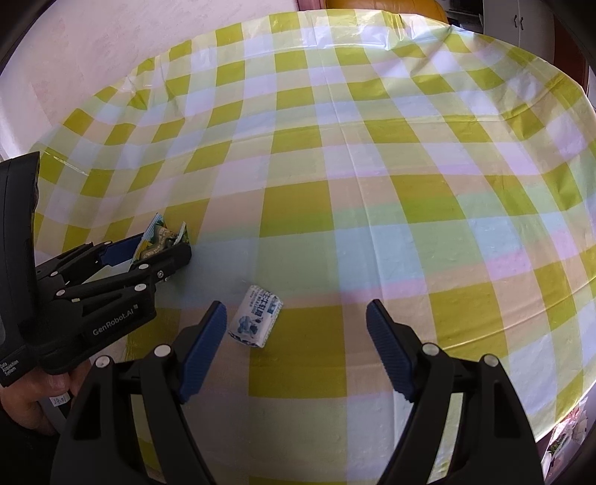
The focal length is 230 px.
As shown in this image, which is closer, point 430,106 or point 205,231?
point 205,231

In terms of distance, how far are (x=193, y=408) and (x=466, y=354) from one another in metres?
0.173

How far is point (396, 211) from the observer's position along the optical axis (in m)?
0.165

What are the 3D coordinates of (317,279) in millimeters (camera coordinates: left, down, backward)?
(-13, 21, -146)

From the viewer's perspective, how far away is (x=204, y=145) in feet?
0.912

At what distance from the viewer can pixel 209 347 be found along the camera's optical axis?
88mm

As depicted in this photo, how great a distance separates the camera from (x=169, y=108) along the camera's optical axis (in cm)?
33.2

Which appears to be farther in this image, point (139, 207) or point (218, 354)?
point (139, 207)

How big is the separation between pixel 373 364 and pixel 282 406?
56 mm

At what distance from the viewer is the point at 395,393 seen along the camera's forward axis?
0.325 feet

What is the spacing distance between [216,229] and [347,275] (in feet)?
0.374

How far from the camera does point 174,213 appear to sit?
21.0cm

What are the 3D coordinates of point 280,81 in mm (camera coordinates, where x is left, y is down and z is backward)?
(28, -274, -312)

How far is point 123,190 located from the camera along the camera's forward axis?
0.881ft

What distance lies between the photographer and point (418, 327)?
117 millimetres

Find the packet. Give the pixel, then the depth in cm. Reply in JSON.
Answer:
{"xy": [162, 239], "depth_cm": 16.2}

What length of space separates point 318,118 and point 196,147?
6.81 inches

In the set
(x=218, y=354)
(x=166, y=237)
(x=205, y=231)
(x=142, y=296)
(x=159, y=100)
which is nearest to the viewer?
(x=142, y=296)
